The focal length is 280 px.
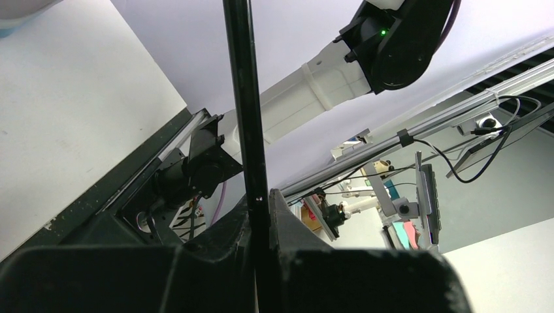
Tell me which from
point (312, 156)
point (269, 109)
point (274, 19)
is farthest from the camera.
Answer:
point (312, 156)

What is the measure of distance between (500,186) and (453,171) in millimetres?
2663

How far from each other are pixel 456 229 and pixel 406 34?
113.41 inches

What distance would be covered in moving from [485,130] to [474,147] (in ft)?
0.130

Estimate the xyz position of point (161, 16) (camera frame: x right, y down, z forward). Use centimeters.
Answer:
(-24.6, -31.1, 60.6)

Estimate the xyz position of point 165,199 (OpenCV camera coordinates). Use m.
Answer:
(-0.166, 0.059, 0.426)

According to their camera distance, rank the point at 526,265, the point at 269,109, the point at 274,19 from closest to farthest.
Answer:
the point at 269,109 < the point at 274,19 < the point at 526,265

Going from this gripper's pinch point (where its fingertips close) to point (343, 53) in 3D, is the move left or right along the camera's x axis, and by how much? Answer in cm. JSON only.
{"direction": "right", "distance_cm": 8.1}

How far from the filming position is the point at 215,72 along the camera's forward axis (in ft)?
2.173

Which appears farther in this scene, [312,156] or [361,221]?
[361,221]

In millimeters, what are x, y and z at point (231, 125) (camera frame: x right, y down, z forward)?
(-57, -45, 370)

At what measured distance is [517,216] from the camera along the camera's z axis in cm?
234.0

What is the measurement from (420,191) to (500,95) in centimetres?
30.8

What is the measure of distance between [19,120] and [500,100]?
830 millimetres

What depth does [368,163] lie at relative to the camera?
2.325 ft

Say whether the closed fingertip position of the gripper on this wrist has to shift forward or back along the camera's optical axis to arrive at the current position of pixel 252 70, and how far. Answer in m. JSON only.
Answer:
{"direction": "back", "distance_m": 0.073}

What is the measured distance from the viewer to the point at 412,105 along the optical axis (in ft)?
2.438

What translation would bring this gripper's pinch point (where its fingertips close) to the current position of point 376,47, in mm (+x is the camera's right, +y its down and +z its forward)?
(110, -134, 142)

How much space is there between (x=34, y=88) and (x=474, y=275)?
2843 millimetres

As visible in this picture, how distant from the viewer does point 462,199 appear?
275.5 cm

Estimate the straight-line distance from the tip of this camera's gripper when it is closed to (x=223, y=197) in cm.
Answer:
45.6

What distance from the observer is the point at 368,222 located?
2750 millimetres

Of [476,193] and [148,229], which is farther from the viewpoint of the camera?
[476,193]

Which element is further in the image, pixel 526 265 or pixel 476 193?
pixel 476 193

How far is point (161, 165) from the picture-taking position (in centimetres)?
46.9

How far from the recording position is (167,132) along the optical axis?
1.759 feet

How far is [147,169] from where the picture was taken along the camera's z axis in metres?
0.440
